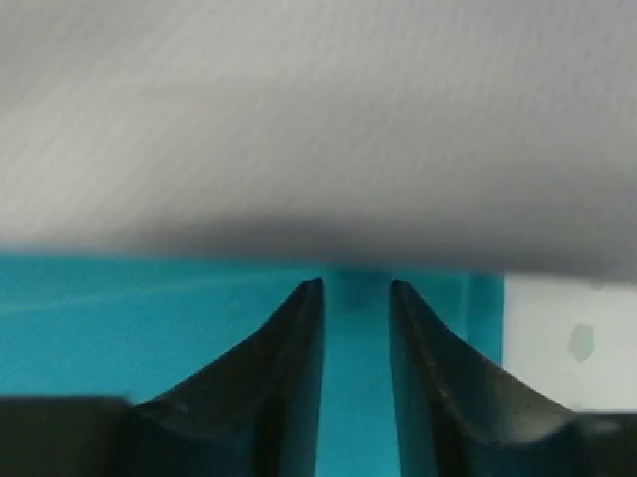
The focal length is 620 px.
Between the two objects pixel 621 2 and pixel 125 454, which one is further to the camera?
pixel 621 2

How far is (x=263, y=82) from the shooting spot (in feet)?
0.438

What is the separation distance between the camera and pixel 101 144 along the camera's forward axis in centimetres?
14.6

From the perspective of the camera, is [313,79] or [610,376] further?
[610,376]

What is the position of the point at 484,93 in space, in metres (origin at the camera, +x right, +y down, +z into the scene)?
(0.035, -0.030, 0.127)

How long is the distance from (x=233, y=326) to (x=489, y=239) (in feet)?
0.233

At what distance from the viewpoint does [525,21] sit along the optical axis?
0.119m

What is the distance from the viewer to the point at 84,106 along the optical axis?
142mm

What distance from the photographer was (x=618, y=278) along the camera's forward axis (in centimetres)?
15.7

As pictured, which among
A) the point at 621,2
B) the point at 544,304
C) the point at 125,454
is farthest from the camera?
the point at 544,304

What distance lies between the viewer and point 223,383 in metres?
0.087

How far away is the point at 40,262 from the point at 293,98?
0.269 ft

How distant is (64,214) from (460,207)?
0.097 m

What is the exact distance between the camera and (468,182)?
13.8 centimetres

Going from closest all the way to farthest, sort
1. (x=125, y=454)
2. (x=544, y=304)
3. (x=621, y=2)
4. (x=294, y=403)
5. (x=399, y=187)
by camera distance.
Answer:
(x=125, y=454) < (x=294, y=403) < (x=621, y=2) < (x=399, y=187) < (x=544, y=304)

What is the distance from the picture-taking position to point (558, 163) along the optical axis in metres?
0.133

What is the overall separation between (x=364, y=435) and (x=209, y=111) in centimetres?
10.1

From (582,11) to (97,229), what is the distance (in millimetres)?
122

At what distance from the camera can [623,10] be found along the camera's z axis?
0.380 ft

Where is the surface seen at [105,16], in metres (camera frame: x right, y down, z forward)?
(-0.045, -0.047, 0.132)

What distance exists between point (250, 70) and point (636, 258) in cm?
10.6

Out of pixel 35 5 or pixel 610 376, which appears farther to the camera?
pixel 610 376

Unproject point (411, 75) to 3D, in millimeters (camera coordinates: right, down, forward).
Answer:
(19, -34, 127)
